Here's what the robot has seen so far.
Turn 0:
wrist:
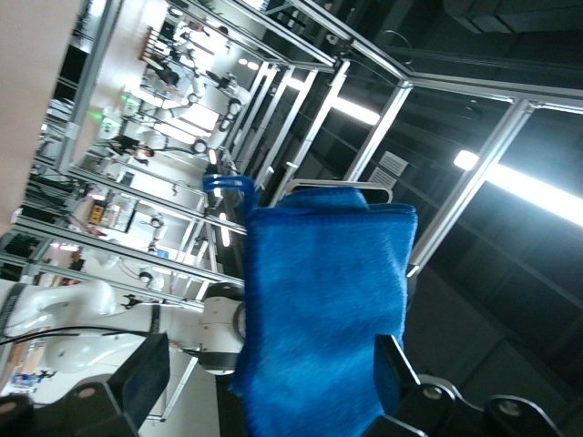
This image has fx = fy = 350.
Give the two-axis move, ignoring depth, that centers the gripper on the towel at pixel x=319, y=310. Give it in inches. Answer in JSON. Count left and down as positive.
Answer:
{"left_in": -0.9, "down_in": -0.7}
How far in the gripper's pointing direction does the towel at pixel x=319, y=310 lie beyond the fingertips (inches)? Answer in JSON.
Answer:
{"value_in": 0.6}
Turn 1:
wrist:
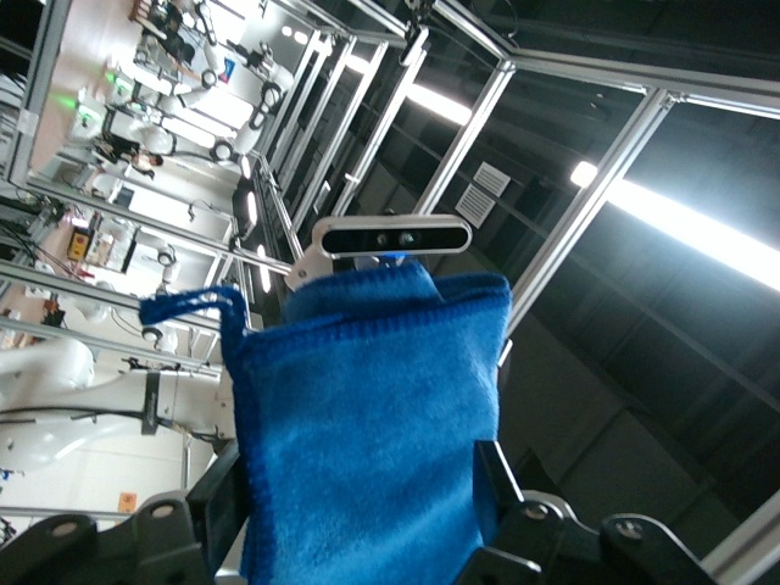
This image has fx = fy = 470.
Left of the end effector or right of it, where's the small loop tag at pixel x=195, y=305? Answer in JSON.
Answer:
{"value": "left"}
